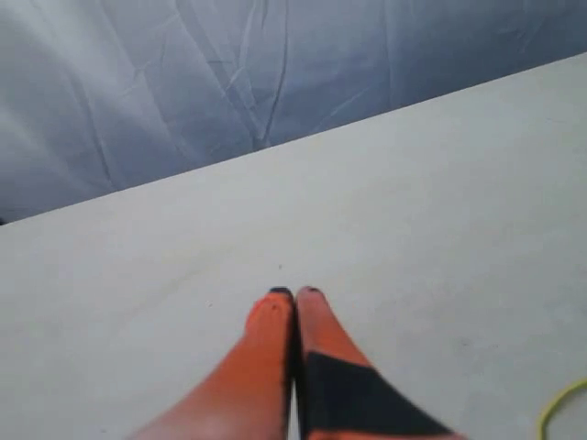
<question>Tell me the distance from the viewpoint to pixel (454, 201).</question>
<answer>53.1 centimetres.</answer>
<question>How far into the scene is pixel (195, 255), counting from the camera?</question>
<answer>53.1 centimetres.</answer>
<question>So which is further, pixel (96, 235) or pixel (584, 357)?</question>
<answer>Pixel (96, 235).</answer>
